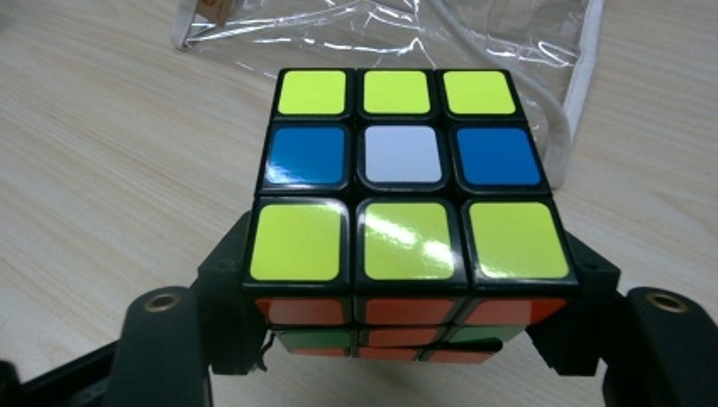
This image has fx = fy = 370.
<question>What's the depth of the surface at (481, 78) in this frame?</question>
<answer>It's 8.6 cm away.</answer>
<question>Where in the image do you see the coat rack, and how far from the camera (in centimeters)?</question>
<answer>I don't see any coat rack in this image.</answer>
<question>The tape located at (14, 269) is how far from the camera?</question>
<answer>I can't spot any tape.</answer>
